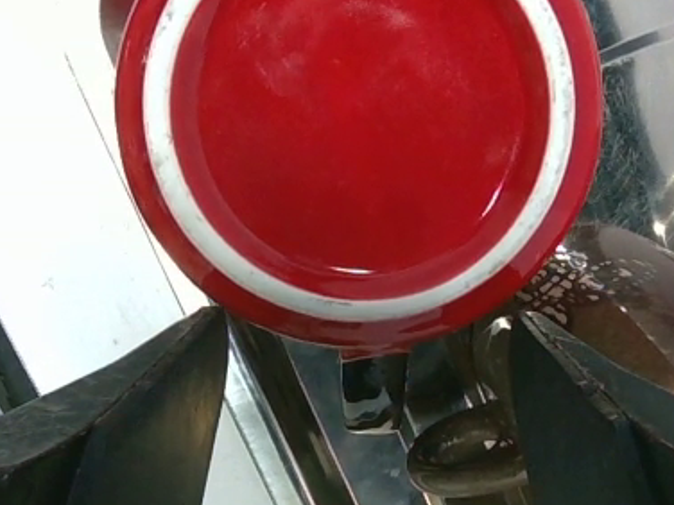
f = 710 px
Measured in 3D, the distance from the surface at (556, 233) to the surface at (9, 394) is 17.4 cm.
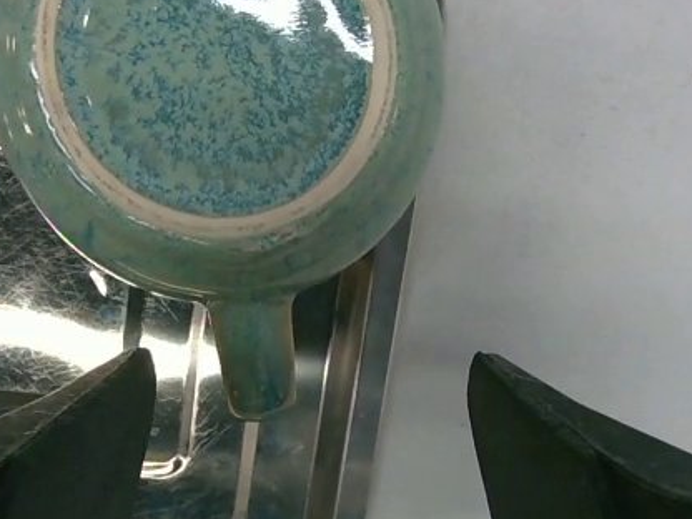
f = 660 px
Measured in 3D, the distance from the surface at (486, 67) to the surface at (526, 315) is 8.7 cm.
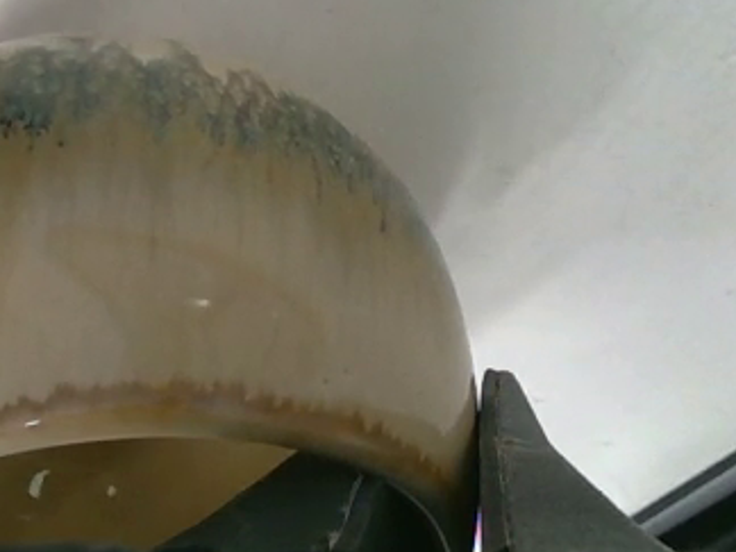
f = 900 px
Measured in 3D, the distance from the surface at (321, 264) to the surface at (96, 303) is 2.4 cm.
